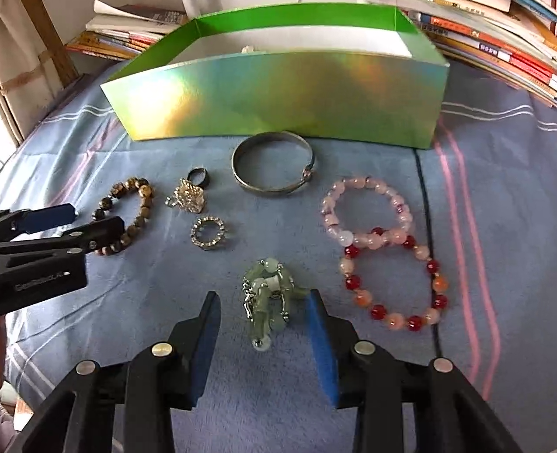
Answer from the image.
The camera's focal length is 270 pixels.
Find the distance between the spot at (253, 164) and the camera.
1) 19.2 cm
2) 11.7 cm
1)
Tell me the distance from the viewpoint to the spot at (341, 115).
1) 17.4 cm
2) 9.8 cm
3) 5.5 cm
1)
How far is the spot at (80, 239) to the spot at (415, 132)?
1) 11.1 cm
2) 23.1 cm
2)
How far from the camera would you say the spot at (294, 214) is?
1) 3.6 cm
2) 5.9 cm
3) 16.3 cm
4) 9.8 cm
3)
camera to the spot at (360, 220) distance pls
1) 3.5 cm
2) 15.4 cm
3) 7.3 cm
2)
